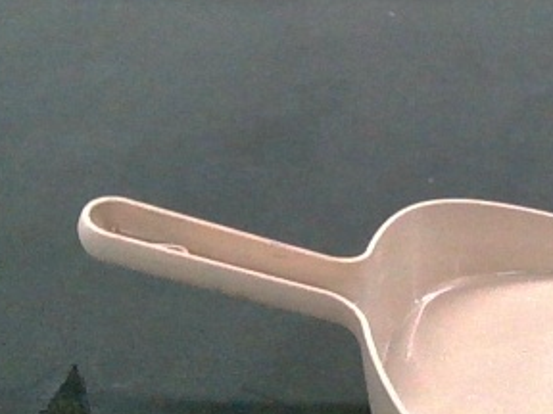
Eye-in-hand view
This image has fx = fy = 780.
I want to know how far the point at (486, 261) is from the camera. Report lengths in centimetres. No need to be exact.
45 centimetres.
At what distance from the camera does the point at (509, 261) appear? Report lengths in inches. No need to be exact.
18 inches.
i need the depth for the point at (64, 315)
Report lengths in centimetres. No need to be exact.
44 centimetres.
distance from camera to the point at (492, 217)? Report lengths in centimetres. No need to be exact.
44 centimetres.
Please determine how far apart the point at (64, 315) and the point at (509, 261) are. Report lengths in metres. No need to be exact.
0.26 metres.
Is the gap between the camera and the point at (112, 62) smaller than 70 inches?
Yes.
